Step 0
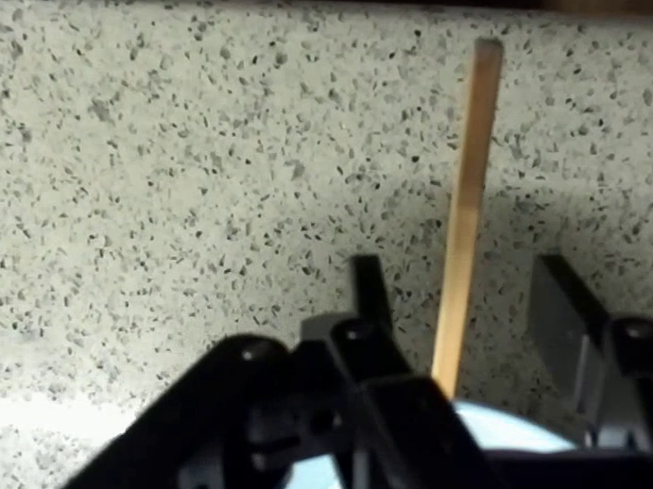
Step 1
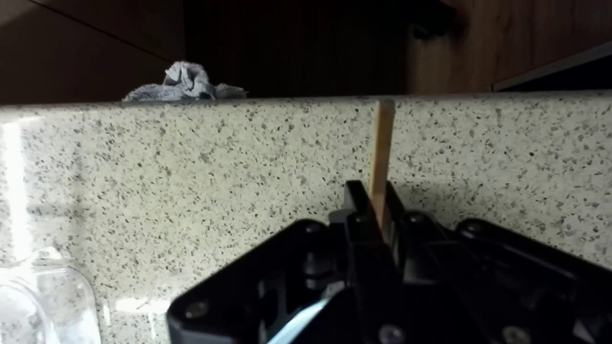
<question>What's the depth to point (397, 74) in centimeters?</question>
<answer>107.3 centimeters</answer>
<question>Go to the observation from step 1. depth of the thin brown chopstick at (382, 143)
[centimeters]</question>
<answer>14.2 centimeters</answer>
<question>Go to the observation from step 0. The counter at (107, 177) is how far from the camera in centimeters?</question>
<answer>28.0 centimeters</answer>
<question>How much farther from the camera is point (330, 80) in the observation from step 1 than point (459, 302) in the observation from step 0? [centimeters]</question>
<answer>93.0 centimeters</answer>
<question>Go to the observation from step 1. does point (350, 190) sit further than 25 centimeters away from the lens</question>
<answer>no</answer>
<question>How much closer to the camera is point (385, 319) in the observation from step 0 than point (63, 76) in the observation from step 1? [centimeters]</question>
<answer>45.9 centimeters</answer>
